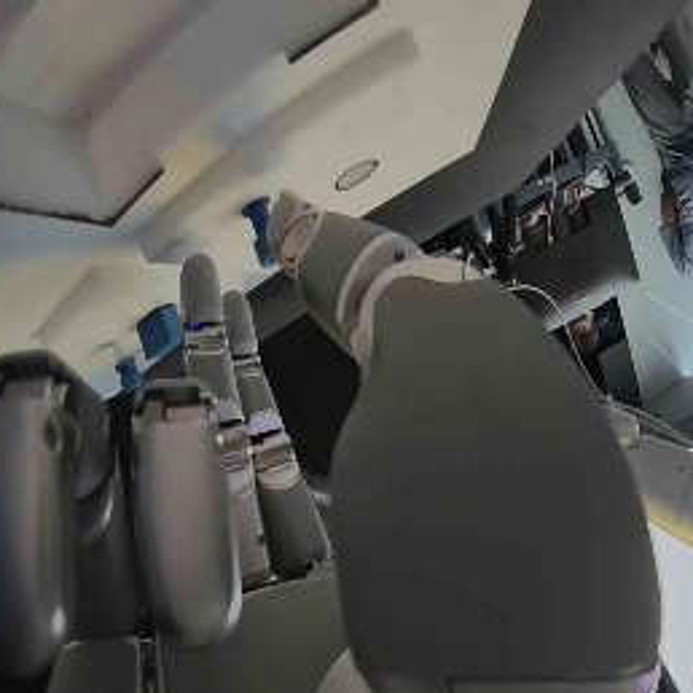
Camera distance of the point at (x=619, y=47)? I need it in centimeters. Roughly 16.8 cm.
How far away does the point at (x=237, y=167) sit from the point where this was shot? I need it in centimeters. Depth: 10.8 cm.
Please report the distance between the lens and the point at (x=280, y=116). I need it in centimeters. It's roughly 10.1 cm from the lens.
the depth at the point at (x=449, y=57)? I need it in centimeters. Approximately 11.7 cm.
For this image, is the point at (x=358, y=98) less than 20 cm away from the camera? yep
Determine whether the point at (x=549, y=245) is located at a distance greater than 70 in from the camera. nope
